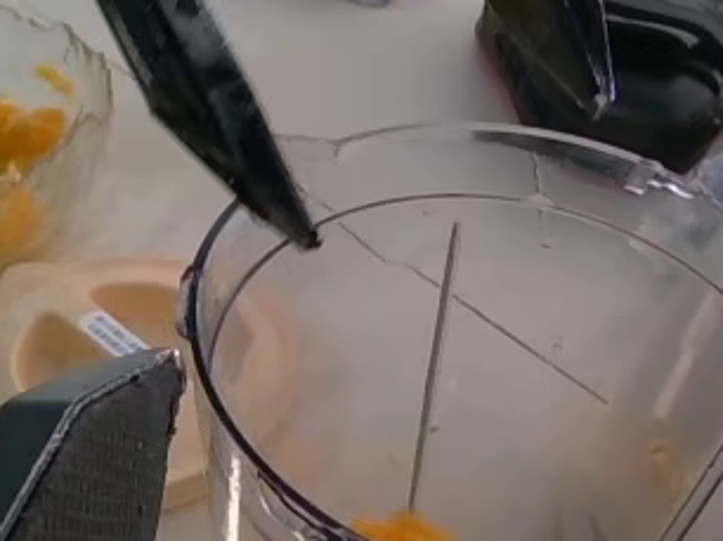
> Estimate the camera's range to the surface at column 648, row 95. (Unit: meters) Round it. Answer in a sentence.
The distance between the lens and the surface at column 648, row 95 is 0.54 meters.
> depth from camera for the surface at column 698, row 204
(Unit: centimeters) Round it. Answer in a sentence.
The camera is separated from the surface at column 698, row 204 by 21 centimeters.
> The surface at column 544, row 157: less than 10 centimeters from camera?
Nope
